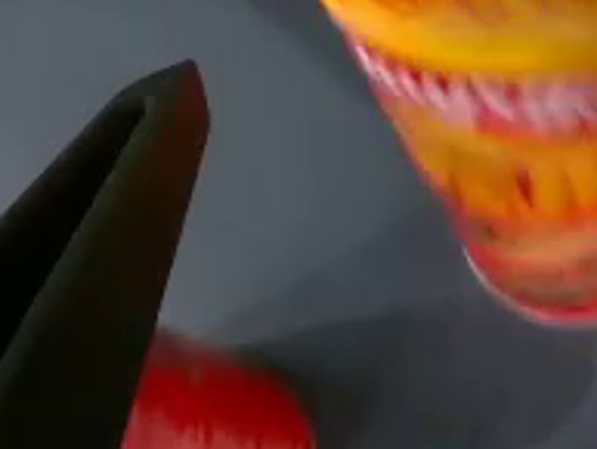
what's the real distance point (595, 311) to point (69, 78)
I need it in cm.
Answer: 18.9 centimetres.
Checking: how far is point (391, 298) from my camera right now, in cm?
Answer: 30.1 centimetres.
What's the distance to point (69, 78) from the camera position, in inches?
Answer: 14.0 inches.
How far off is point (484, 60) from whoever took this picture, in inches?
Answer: 4.8 inches.
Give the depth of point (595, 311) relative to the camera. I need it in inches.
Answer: 10.8 inches.
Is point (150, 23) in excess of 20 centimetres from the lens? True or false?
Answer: True.
